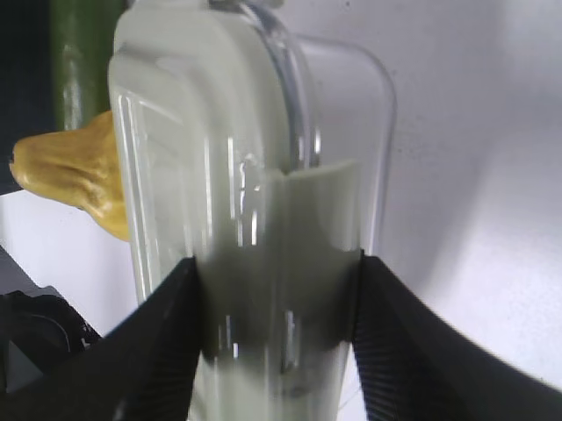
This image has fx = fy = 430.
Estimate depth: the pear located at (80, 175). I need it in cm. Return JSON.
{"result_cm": 21.1}
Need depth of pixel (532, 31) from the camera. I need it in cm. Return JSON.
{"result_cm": 12.3}
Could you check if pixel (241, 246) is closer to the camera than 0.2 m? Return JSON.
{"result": true}
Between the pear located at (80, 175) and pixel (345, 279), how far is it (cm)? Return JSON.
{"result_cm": 16.0}
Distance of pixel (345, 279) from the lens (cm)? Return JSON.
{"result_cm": 10.3}
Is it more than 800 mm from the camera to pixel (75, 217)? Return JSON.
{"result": false}
